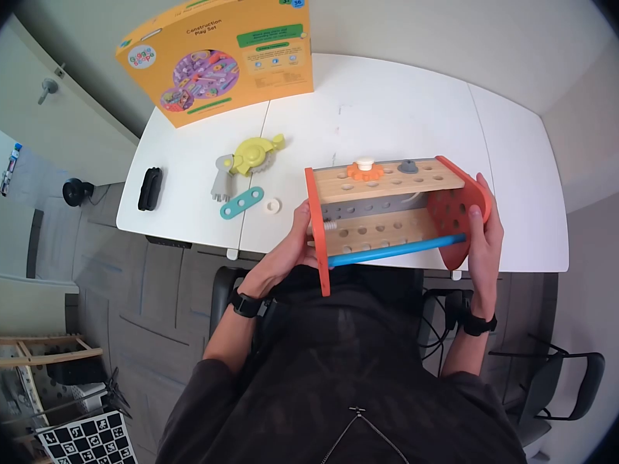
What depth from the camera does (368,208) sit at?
1.448ft

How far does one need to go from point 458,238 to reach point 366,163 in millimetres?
188

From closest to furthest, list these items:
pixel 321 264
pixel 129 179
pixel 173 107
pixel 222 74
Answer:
1. pixel 321 264
2. pixel 222 74
3. pixel 173 107
4. pixel 129 179

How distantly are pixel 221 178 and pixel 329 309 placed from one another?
36.2 cm

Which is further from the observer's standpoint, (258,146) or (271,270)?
(258,146)

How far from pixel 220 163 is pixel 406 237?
0.411 m

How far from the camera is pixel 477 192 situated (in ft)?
0.882

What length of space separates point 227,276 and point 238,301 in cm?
12.1

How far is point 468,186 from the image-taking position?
0.946 ft

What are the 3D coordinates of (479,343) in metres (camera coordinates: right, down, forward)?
(0.281, 0.187, 0.287)

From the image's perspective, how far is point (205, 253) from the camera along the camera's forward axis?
1.239 meters

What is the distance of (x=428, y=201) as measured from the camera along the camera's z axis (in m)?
0.432

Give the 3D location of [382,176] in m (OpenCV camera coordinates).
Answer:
(0.106, -0.081, 0.326)

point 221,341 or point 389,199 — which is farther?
point 389,199

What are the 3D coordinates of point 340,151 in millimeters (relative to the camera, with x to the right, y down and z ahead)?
(70, -181, 511)

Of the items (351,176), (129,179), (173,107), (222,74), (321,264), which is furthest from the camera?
(129,179)

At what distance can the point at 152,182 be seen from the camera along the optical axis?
51.2cm

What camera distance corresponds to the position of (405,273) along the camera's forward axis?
576 mm

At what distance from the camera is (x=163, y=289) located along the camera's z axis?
120.1 cm

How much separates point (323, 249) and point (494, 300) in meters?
0.283

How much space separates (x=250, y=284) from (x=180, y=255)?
3.603 feet

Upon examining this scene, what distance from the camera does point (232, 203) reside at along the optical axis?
494 millimetres

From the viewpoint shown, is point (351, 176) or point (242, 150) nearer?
point (351, 176)
